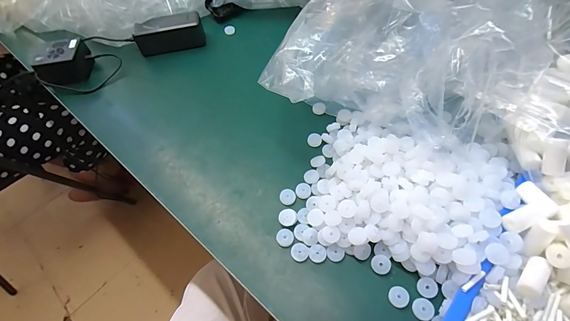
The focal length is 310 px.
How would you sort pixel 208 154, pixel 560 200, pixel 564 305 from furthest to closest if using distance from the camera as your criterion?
pixel 208 154 → pixel 560 200 → pixel 564 305

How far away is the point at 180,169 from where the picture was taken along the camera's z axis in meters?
0.468

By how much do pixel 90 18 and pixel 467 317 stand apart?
0.856 meters

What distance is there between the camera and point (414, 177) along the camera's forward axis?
0.372 m

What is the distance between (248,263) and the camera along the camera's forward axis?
0.369m

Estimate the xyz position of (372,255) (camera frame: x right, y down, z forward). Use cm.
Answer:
(10.4, 11.2, 36.4)

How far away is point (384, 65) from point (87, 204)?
4.860ft

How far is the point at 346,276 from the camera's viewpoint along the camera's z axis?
0.357m

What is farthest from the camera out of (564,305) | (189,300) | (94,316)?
(94,316)

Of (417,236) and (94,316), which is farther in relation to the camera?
(94,316)

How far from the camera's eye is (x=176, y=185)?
1.482ft

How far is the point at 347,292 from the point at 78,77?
0.659m

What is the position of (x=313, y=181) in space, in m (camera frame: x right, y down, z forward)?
(0.040, 0.029, 0.424)

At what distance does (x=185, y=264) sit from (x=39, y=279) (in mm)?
645

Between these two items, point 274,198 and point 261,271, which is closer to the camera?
point 261,271

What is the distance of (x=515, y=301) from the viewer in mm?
298

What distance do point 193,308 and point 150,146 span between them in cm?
29.8

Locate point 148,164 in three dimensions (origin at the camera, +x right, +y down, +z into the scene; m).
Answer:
(-0.213, 0.006, 0.481)

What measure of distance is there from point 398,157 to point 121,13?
0.657 meters

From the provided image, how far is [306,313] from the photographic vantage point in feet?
1.095

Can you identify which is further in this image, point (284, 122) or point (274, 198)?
point (284, 122)

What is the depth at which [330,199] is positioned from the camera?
384mm

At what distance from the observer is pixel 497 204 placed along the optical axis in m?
0.358
